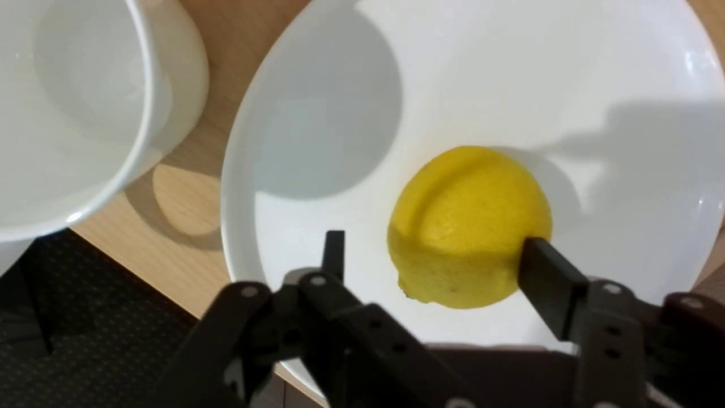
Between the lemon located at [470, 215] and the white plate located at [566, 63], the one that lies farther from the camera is the white plate.
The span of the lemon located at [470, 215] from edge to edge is 2.3 inches.
